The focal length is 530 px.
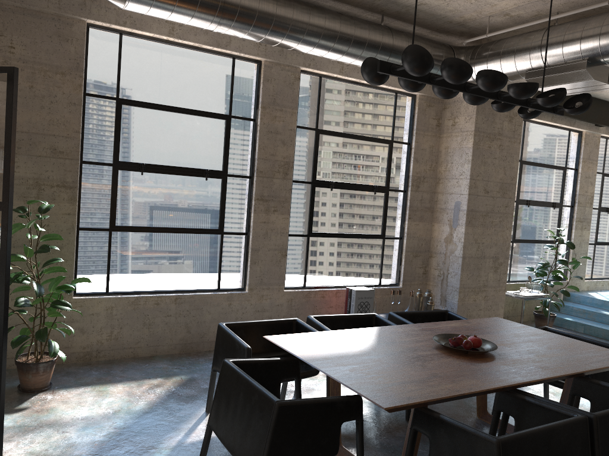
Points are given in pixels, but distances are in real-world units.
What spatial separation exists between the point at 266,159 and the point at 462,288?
3.05m

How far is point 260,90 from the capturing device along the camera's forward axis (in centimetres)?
572

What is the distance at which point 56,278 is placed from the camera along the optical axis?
14.2 feet

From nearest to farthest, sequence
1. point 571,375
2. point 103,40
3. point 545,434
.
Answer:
1. point 545,434
2. point 571,375
3. point 103,40

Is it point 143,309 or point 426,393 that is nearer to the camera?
point 426,393

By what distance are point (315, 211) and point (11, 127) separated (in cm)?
384

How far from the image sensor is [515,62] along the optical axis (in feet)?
18.2

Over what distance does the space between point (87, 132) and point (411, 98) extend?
4019 millimetres

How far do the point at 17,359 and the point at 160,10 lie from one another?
10.3 feet

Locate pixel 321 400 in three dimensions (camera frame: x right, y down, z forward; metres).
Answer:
(0.09, 0.87, 2.67)

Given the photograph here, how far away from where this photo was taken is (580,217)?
8919 mm

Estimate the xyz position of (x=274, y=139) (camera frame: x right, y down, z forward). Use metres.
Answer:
(-0.33, -0.98, 5.82)

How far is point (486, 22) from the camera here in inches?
229

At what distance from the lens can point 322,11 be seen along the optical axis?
5.18m

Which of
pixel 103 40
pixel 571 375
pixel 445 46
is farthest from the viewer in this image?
pixel 445 46

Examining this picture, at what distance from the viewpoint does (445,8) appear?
5.49 meters

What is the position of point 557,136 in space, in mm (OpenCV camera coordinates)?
(4084, -1473, 8512)

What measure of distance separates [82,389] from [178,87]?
2960mm

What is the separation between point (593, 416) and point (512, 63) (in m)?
4.04

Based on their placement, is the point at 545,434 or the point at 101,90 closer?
the point at 545,434

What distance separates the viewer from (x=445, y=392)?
9.12 feet

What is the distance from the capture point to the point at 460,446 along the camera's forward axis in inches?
97.2

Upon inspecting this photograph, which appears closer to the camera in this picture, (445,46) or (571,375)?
(571,375)
